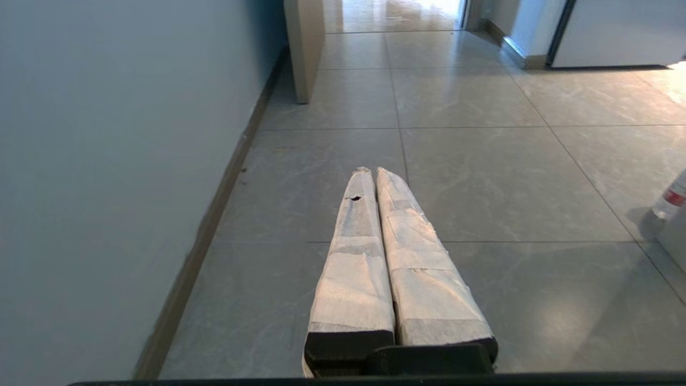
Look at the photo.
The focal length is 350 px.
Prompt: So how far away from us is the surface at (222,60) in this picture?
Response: 111.0 centimetres

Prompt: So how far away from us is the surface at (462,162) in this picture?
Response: 124.9 centimetres

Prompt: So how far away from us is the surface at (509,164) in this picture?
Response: 122.8 centimetres

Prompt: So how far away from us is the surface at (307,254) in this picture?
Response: 96.1 centimetres

